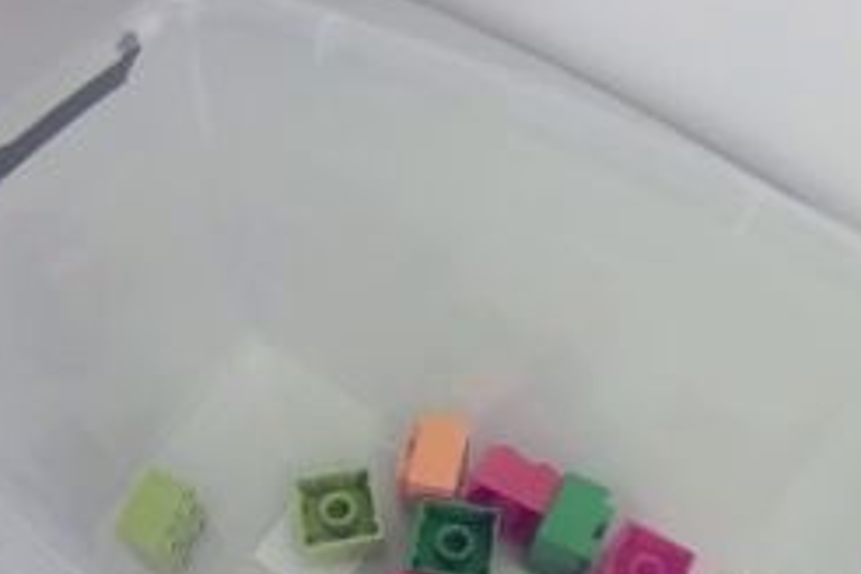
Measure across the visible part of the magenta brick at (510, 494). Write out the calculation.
Real span ≈ 3.2 cm
Opposite edges: (470, 474), (545, 511)
Span in the image = √((545 − 470)² + (511 − 474)²) = 84 px
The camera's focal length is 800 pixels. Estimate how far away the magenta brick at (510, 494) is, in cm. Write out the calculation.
Distance = focal length × real span ÷ span in the image = 800 × 3.2 ÷ 84 = 30.5 cm
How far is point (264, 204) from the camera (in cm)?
29.4
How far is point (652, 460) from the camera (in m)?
0.29
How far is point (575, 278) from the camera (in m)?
0.24
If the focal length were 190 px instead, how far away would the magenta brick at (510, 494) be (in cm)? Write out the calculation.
Distance = focal length × real span ÷ span in the image = 190 × 3.2 ÷ 84 = 7.2 cm
